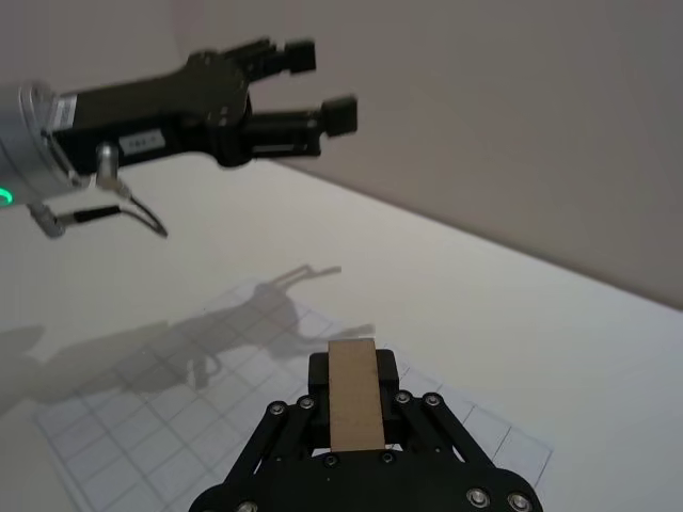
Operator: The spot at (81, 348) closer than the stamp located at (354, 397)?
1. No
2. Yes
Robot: 1
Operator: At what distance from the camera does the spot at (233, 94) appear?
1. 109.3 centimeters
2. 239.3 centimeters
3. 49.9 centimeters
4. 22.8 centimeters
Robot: 4
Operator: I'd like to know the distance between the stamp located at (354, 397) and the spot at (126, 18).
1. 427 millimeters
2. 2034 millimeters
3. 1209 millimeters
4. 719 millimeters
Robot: 4
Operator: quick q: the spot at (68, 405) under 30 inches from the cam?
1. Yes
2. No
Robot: 1
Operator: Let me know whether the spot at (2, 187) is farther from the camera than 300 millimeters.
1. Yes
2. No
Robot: 2
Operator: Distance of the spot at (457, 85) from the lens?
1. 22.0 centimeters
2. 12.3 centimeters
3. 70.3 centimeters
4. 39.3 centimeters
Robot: 4
